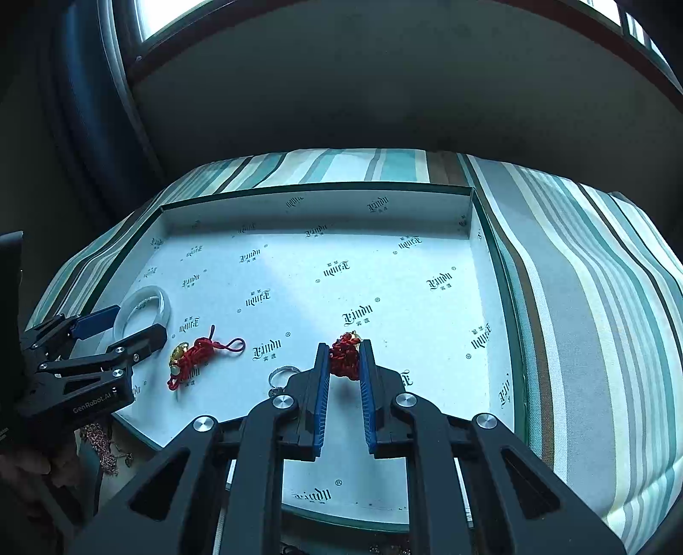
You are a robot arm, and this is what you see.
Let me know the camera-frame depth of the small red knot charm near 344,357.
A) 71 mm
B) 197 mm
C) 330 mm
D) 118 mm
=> D
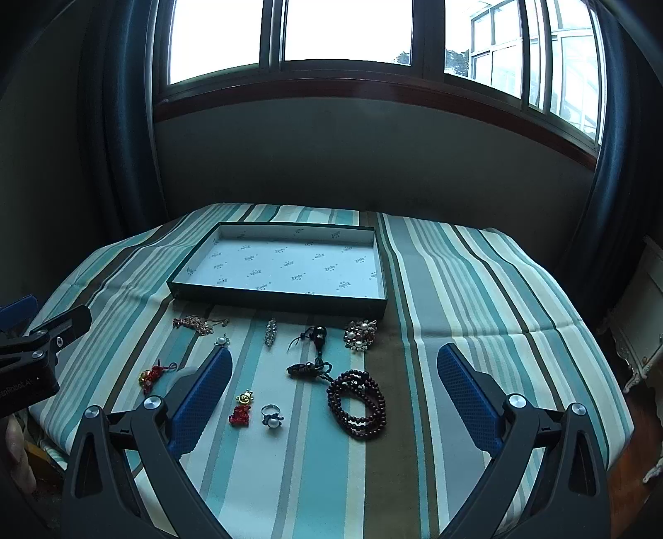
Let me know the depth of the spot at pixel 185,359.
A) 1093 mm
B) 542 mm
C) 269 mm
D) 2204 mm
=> C
